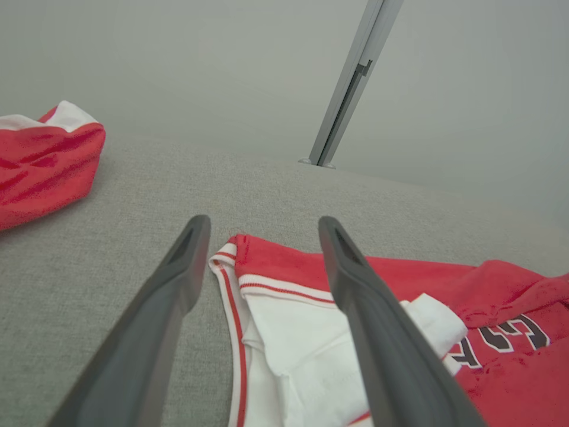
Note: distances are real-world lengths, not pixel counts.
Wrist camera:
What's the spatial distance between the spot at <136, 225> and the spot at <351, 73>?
59.4 centimetres

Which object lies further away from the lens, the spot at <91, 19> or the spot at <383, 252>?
the spot at <91, 19>

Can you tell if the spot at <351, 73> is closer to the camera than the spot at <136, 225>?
no

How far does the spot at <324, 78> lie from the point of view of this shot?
65.1 centimetres

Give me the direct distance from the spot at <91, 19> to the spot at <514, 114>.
101.2 centimetres

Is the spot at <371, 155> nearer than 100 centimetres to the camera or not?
yes

